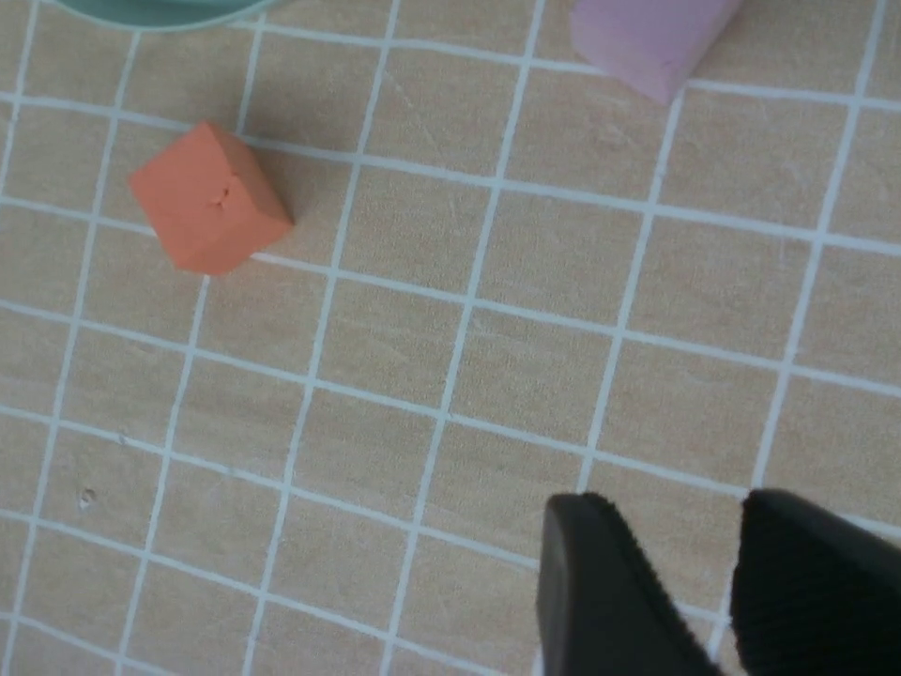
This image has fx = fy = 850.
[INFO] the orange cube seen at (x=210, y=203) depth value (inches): 10.9
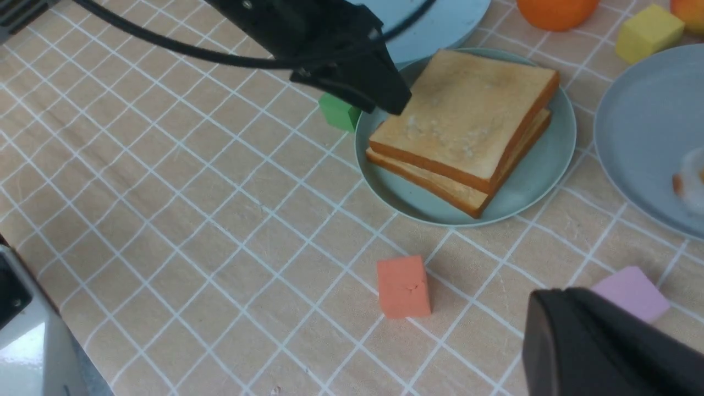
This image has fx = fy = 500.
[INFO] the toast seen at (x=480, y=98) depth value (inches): 16.3
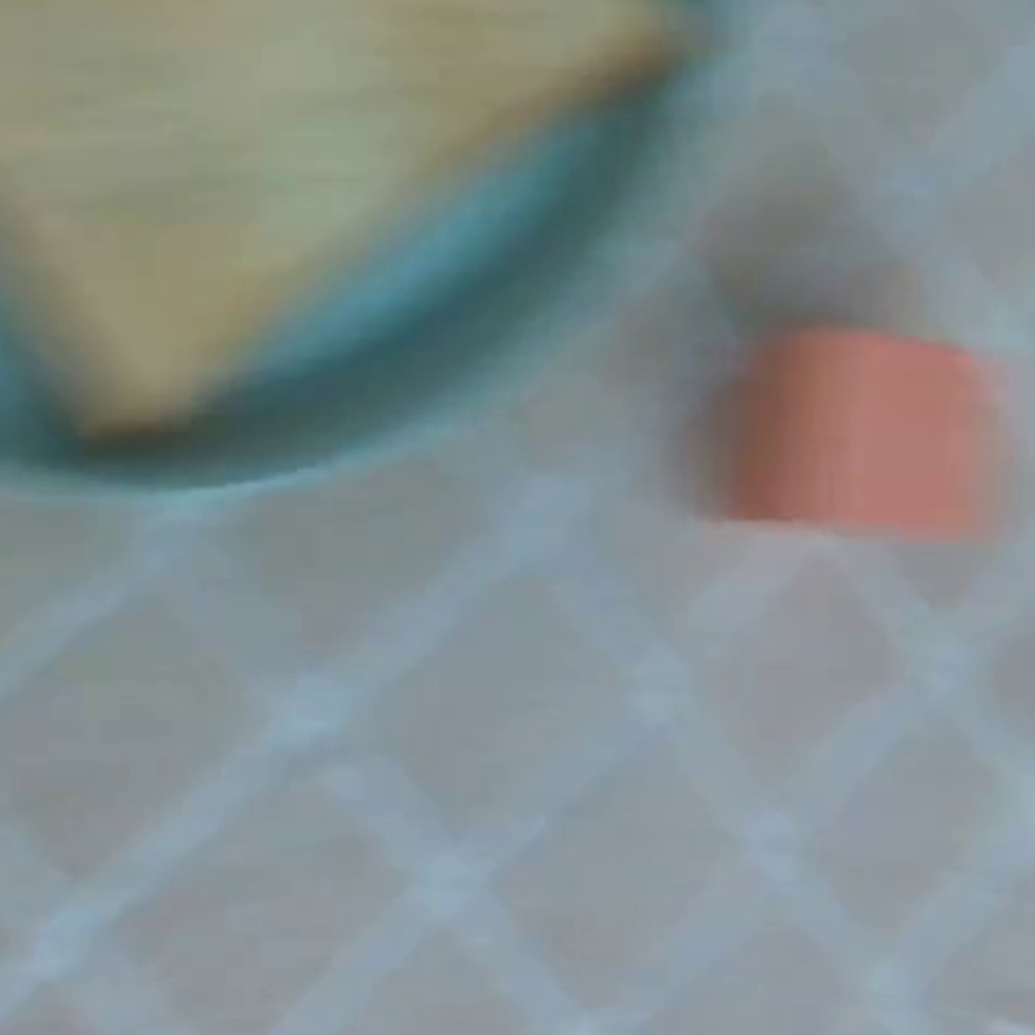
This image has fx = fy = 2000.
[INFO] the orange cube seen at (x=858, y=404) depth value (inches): 14.0
